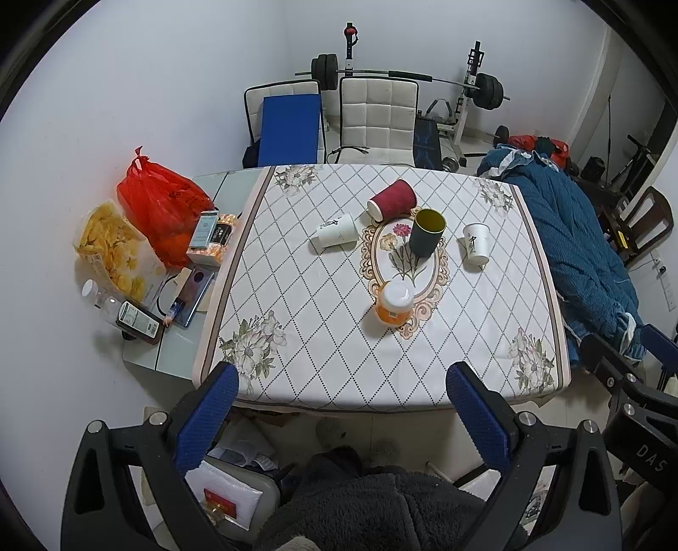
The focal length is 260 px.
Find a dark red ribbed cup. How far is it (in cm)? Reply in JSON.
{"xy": [396, 199], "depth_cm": 62.1}
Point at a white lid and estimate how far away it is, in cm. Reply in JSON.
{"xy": [398, 291], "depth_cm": 47.6}
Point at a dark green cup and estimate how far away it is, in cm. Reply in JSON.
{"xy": [429, 224], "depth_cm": 56.3}
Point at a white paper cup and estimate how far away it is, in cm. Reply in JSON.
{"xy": [476, 234], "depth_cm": 57.3}
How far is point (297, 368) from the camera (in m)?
0.51
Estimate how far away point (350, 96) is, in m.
1.08
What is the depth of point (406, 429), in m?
1.05
